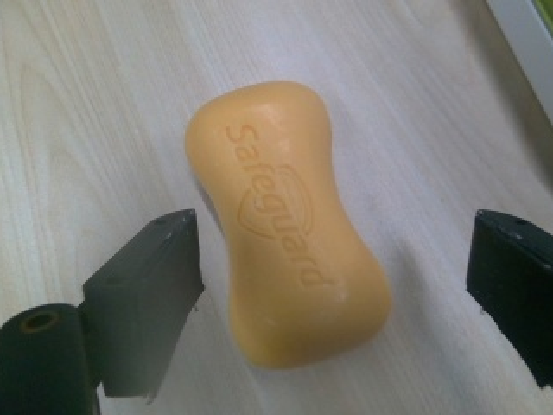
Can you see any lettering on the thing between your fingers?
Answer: Yes, the word "Safeguard" is pressed into it.
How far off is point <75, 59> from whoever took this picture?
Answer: about 16.8cm
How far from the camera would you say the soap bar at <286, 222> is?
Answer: about 11.1cm
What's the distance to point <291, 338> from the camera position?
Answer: about 10.8cm
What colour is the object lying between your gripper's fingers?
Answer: Yellowish orange
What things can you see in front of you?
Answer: I can see a bar of Safeguard soap on a pale wood-grain surface, my dark gripper fingers, and the edge of a white and green object in the top right corner.
